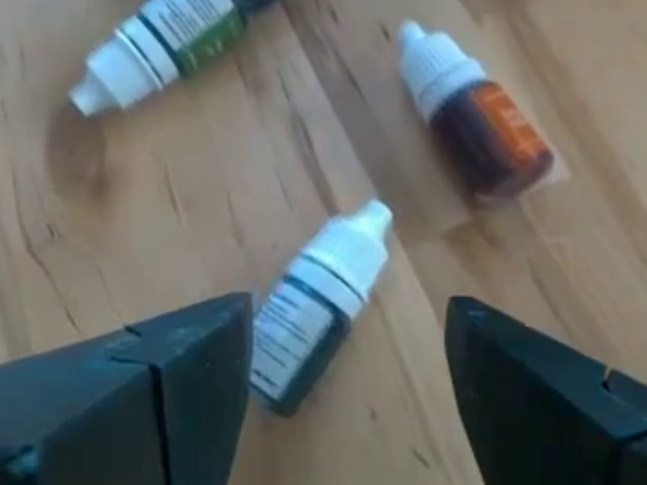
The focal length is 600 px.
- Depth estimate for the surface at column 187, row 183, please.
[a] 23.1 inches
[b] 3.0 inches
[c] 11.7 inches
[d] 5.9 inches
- d
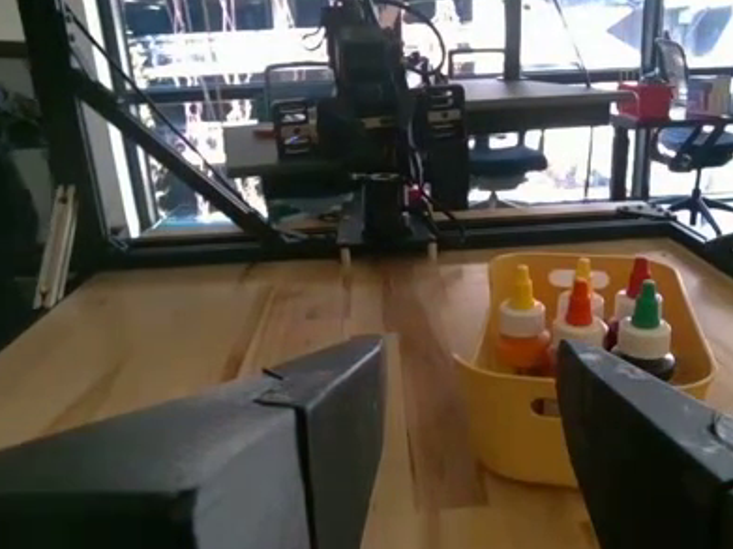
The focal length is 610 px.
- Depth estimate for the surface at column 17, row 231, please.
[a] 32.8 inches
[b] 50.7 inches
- a
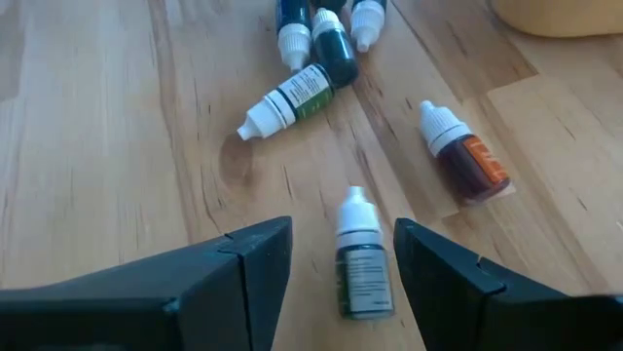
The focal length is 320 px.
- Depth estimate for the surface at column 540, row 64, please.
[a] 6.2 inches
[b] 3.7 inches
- a
